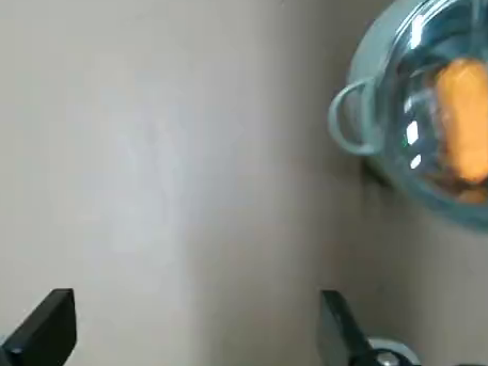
**Question:** To grab the orange corn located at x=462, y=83, do I steer left or right?
**Answer:** Right.

**Question:** To point directly at the orange corn, which way does the arm need to shift in the wrist camera view, upward or downward?
**Answer:** Up.

**Question:** how far till the fingertips are even with the orange corn
**Answer:** 24.0 cm.

